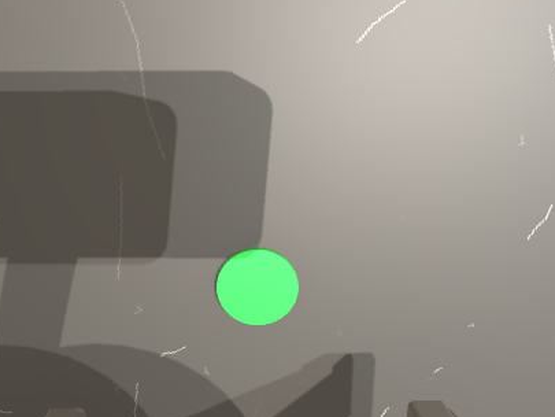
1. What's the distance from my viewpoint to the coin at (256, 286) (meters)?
About 0.117 m from the camera.
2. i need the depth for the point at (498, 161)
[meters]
About 0.114 m from the camera.
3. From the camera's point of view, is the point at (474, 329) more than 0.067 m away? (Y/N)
Y
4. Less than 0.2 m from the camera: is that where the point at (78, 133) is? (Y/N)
Y
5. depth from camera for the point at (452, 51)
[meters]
0.107 m.
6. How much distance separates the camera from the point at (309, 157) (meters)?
The depth is 0.111 m.
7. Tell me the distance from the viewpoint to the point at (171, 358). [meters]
Close to 0.123 m.
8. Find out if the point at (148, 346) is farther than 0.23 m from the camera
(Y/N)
N
